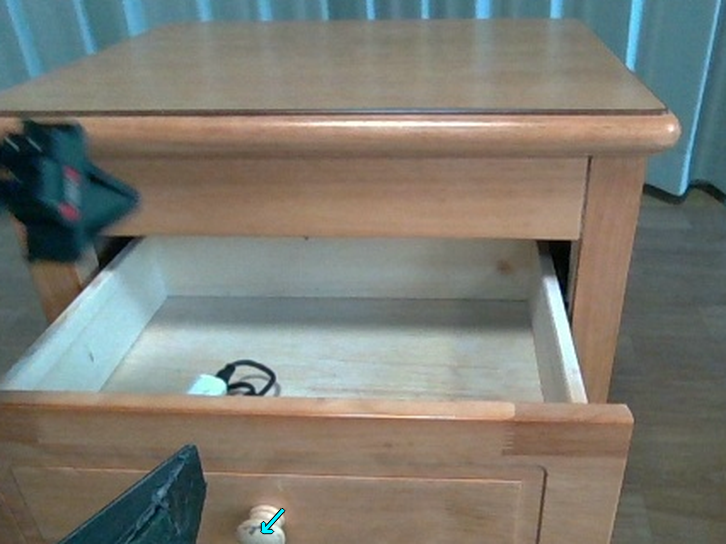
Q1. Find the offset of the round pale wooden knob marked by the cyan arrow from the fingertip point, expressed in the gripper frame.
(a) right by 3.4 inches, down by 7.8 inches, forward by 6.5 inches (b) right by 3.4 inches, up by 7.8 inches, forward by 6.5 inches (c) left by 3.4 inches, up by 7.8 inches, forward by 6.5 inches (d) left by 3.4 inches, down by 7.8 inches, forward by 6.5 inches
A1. (d)

